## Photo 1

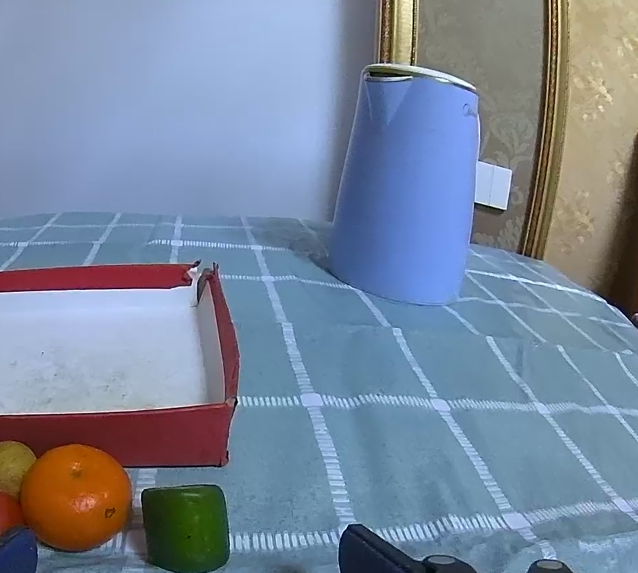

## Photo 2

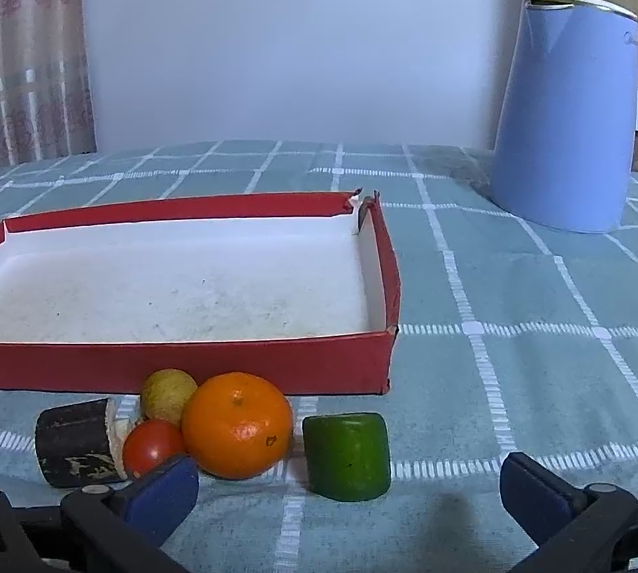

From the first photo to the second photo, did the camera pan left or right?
left

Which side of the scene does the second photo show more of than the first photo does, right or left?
left

